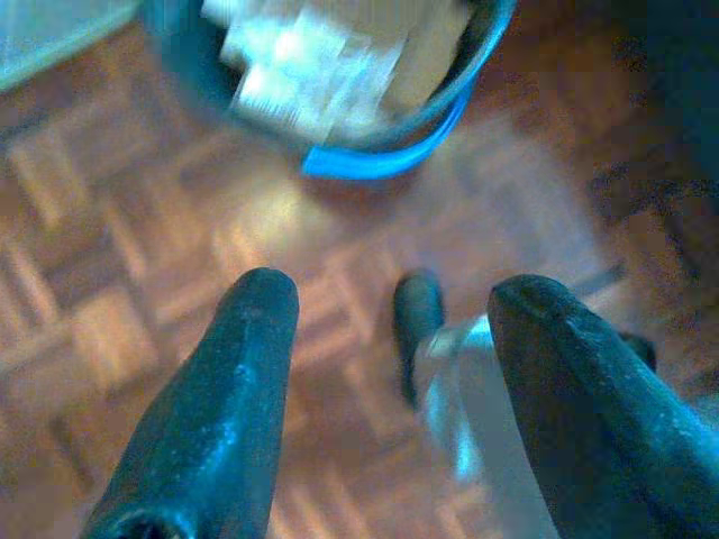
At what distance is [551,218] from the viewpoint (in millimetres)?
651

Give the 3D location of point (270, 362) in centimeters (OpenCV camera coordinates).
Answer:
(-1.4, 1.4, 6.9)

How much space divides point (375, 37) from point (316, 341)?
0.391 metres

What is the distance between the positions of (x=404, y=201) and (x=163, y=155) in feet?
1.118

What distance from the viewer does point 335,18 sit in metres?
0.485

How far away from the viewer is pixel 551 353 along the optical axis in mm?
74

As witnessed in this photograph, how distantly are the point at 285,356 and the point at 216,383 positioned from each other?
0.020m

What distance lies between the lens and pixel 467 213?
0.645m

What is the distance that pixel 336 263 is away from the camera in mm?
639

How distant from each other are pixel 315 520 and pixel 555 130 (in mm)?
655

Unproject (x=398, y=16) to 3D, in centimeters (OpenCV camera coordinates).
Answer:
(4.3, -27.7, 49.5)

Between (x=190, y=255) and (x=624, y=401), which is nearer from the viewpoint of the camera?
(x=624, y=401)

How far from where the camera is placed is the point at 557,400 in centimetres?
7.2

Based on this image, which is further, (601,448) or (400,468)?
(400,468)

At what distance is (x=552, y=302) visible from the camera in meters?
0.081

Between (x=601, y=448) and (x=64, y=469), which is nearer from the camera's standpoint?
(x=601, y=448)

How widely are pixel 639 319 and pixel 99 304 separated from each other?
771 millimetres

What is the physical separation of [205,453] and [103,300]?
66.4 centimetres

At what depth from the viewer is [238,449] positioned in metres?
0.056

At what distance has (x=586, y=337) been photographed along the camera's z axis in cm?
7.0

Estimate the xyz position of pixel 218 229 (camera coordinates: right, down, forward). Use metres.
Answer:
(-0.196, -0.054, 0.633)
